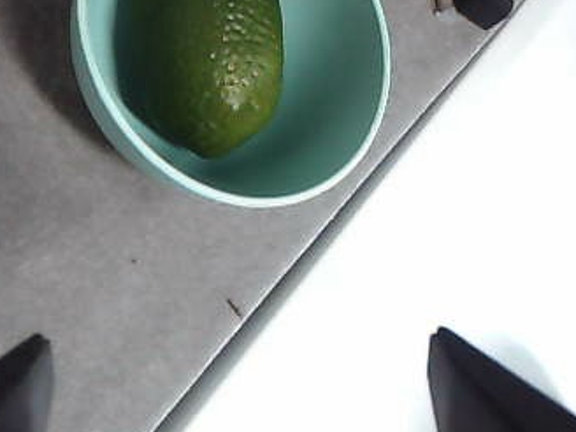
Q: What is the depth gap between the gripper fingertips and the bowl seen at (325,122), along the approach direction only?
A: 18.3 cm
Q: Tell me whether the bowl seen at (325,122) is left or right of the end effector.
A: right
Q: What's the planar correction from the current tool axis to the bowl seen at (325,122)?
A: 3.0 cm to the right, 2.0 cm down
